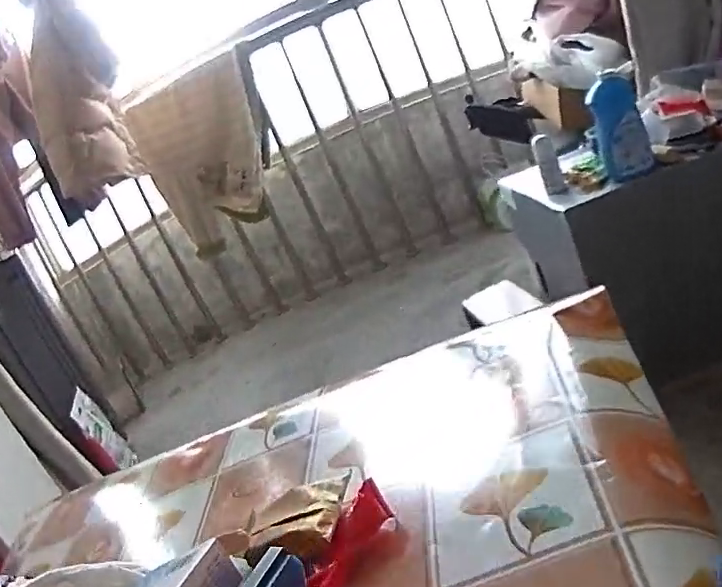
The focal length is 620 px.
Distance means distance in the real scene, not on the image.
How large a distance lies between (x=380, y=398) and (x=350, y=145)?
1.933 metres

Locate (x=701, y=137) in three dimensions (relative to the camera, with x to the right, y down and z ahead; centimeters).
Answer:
(59.3, -30.7, 96.7)

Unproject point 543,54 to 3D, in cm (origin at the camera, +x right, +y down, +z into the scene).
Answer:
(42.2, -61.7, 142.3)

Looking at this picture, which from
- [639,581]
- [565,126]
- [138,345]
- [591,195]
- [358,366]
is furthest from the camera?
[138,345]

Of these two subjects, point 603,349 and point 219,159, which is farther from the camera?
point 219,159

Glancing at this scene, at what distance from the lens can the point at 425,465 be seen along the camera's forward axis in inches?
15.03

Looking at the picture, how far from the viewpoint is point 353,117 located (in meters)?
2.258

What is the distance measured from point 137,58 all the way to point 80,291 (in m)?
0.994

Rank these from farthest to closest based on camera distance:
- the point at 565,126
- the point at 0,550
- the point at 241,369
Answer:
1. the point at 241,369
2. the point at 565,126
3. the point at 0,550

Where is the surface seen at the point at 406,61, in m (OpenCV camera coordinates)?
(0.130, -0.868, 2.183)

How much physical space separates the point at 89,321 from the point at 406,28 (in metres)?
1.759

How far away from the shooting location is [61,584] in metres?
0.322

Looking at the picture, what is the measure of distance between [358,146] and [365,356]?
0.909m

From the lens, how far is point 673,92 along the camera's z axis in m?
1.108

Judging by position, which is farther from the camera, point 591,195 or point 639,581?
point 591,195

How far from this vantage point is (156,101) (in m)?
2.169

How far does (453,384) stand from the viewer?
1.488ft

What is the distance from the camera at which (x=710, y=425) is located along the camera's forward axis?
0.895 m

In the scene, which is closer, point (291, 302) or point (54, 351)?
point (54, 351)

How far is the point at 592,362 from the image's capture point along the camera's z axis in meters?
0.398

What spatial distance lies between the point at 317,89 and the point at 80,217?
97.0 cm

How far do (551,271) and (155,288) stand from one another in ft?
6.067

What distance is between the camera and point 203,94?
2.165 meters
